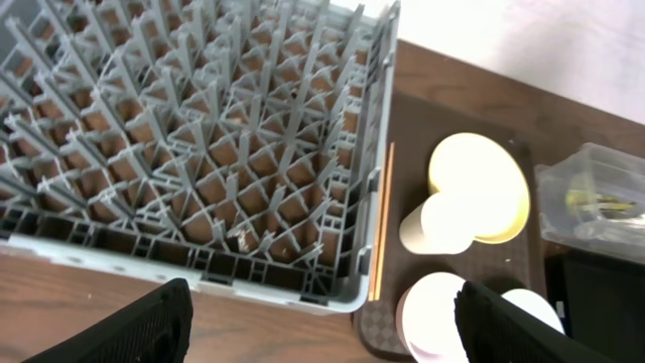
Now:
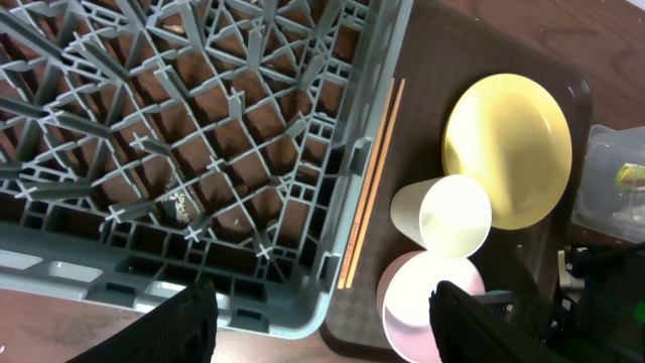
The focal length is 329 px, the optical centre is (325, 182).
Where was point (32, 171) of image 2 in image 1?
[142, 216]
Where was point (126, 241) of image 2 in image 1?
[205, 265]
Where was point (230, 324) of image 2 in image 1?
[300, 300]
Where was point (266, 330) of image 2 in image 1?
[325, 304]
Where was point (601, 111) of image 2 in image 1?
[537, 156]
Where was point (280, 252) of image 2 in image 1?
[321, 270]
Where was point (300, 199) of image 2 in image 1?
[331, 228]
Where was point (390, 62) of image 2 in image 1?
[383, 125]
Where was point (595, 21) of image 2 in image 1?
[515, 99]
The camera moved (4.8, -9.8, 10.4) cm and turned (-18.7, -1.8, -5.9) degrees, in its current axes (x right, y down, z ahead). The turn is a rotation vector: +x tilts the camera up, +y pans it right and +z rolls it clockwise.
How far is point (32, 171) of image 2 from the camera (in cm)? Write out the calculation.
Same point in image 1: (142, 216)
Lens distortion: small
With the camera's turn undone = (142, 216) rotated by (18.7, 1.8, 5.9) degrees = (153, 89)
Parallax in x = 153 - 32 = 121 px
Pixels from centre = 153 - 325 = -172 px
Depth = (focal length * move right - pixels from centre * move ahead) / parallax = (329 * 4.8 - (-172) * 10.4) / 121 = (1579.2 - (-1788.8)) / 121 = 3368 / 121 = 27.8 cm
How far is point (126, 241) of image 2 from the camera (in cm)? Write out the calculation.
Same point in image 1: (205, 265)
Lens distortion: small
With the camera's turn undone = (205, 265) rotated by (18.7, 1.8, 5.9) degrees = (217, 144)
Parallax in y = 144 - 241 = -97 px
Pixels from centre = 144 - 182 = -38 px
Depth = (focal length * move down - pixels from centre * move ahead) / parallax = (329 * (-9.8) - (-38) * 10.4) / (-97) = (-3224.2 - (-395.2)) / (-97) = -2829 / (-97) = 29.2 cm
